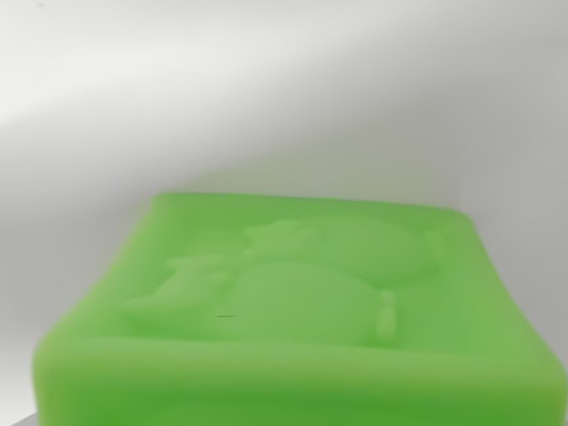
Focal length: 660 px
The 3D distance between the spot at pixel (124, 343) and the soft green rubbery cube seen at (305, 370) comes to 2 centimetres.
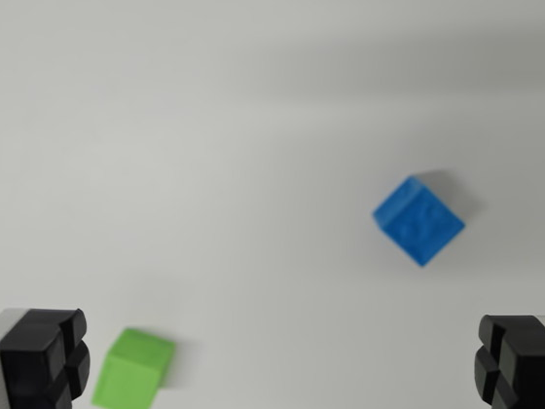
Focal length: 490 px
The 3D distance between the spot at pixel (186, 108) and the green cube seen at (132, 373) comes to 24 centimetres.
